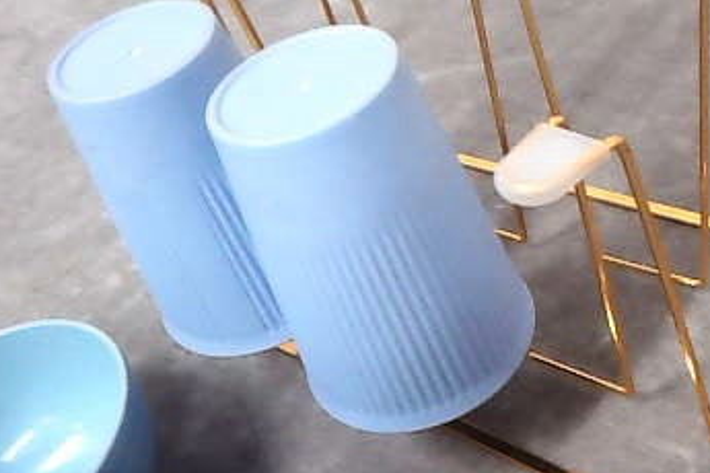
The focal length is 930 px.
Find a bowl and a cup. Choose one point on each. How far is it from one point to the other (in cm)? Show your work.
Bowl: at (36, 408), depth ≈ 37.8 cm
Cup: at (406, 303), depth ≈ 26.9 cm
Offset across the image ≈ 16.2 cm
Depth offset = 37.8 − 26.9 = 10.9 cm
Distance = √(offset across the image² + depth offset²) = √(16.2² + 10.9²) = 19.5 cm
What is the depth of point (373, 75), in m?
0.246
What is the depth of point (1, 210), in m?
0.548
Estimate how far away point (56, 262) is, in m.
0.497
